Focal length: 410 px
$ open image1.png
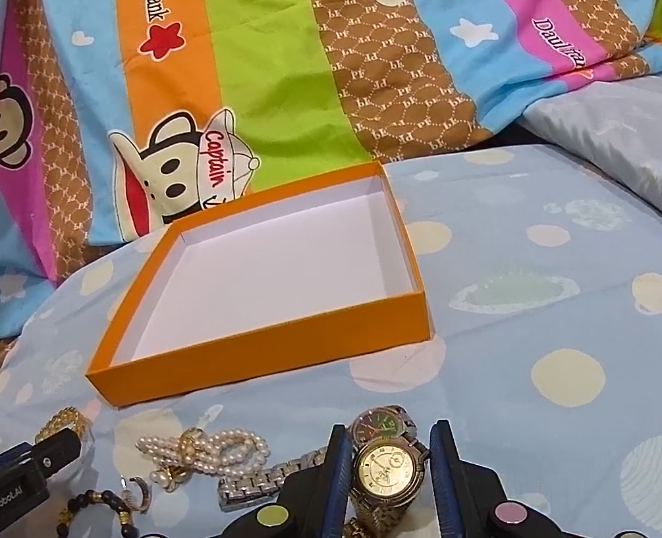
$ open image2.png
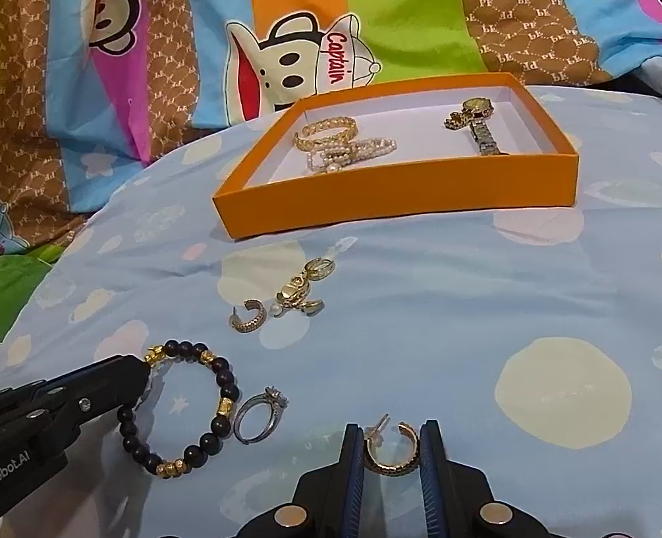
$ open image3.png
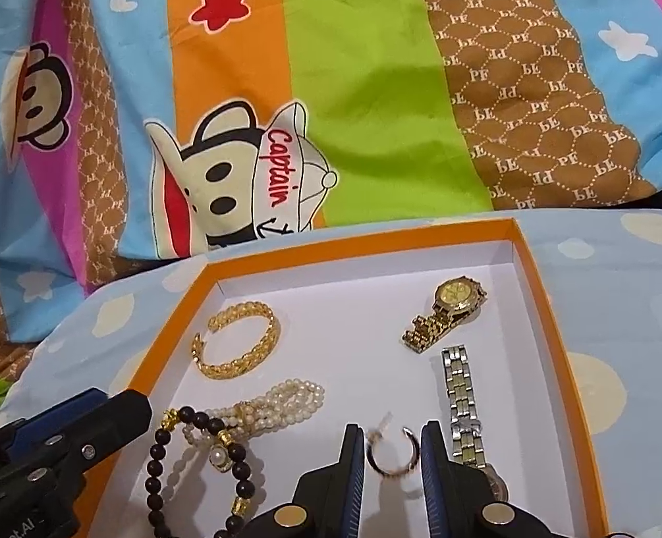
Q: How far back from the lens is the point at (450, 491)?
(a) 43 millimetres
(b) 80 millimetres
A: b
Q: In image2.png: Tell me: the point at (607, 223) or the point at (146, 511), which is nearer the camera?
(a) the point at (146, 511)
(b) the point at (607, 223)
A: a
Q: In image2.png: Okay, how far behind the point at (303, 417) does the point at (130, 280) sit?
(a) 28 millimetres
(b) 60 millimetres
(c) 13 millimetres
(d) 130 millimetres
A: d
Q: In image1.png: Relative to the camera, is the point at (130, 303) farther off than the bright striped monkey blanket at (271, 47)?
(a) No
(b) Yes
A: a
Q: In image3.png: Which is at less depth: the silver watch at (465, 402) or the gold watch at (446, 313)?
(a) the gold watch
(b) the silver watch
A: b
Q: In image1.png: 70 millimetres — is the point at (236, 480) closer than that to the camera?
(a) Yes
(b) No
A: b
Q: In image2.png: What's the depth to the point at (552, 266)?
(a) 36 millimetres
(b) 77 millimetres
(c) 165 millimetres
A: c
